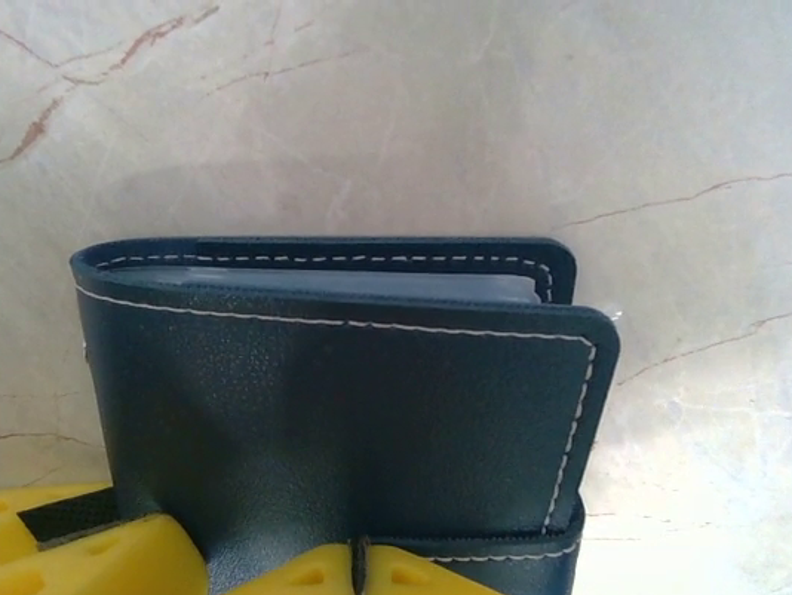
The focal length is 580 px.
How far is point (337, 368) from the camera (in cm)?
8.1
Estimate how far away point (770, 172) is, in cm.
8.0
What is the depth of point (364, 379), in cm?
8.1
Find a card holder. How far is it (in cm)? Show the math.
Location: (292, 411)
Endpoints: (103, 423), (595, 426)
Size in the image = sqrt((595 - 103)**2 + (426 - 423)**2) = 492 px
Physical size ~ 7.5 cm
Distance = focal length * physical size / size in the image = 580 * 7.5 / 492 = 8.8 cm
